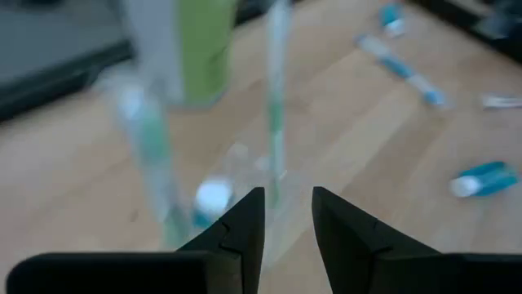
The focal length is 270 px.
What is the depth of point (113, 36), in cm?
38.8
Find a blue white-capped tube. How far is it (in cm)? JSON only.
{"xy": [369, 43], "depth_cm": 46.6}
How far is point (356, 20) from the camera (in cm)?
50.9
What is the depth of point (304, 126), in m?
0.35
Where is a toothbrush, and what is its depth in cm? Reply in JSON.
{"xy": [278, 140], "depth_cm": 32.9}
